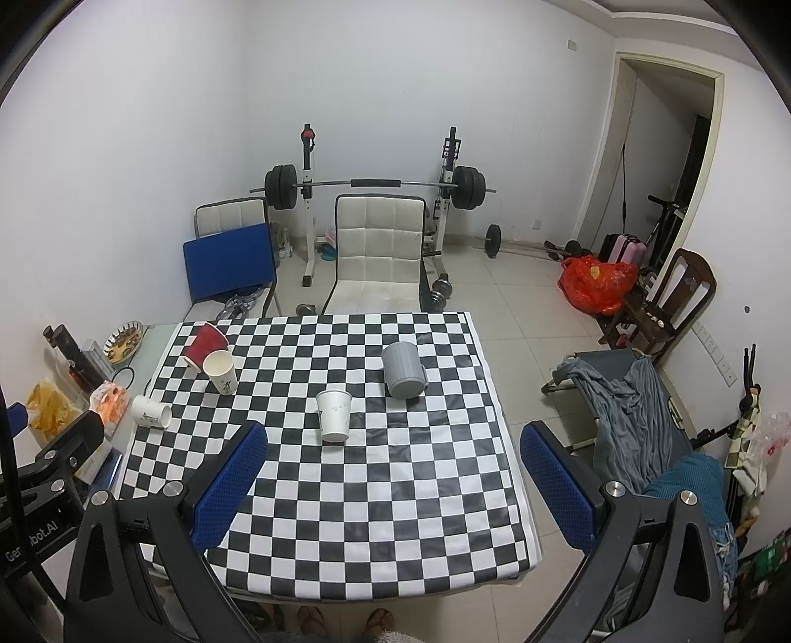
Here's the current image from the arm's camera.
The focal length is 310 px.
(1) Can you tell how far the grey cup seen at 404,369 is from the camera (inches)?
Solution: 25.9
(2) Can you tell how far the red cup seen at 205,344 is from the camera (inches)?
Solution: 26.8
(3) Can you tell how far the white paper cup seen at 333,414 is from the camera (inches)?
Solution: 23.2
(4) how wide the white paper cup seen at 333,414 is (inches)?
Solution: 2.6
